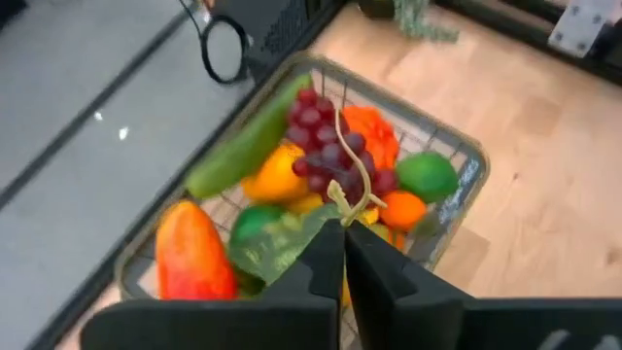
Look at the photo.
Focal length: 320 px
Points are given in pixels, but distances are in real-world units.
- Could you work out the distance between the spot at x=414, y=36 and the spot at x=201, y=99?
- About 48.3 inches.
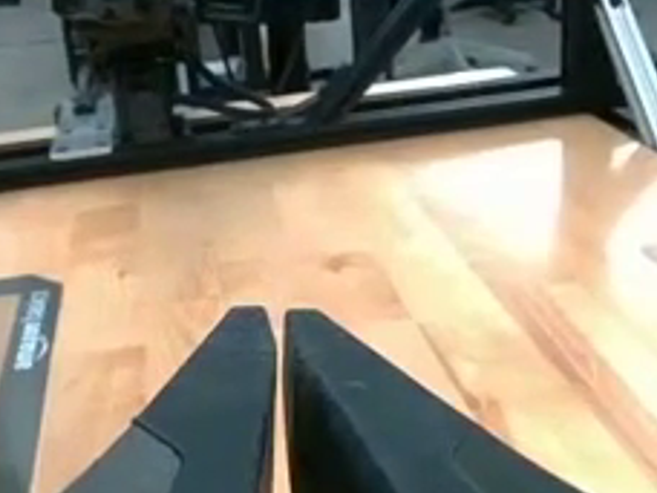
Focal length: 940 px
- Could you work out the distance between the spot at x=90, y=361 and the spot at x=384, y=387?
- About 16.2 inches.
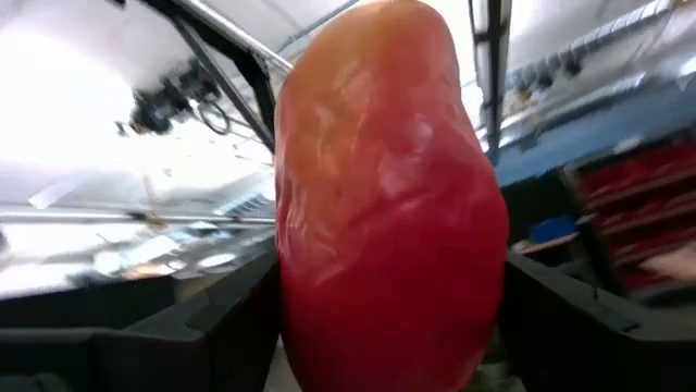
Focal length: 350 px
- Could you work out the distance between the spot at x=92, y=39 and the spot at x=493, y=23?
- About 91.3 inches.
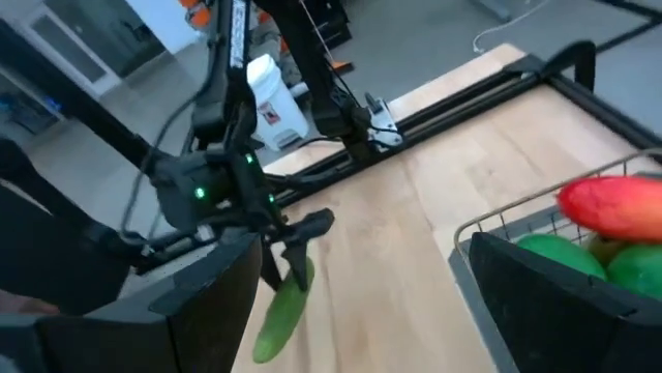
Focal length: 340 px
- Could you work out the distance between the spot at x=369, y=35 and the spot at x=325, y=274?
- About 125.6 inches.
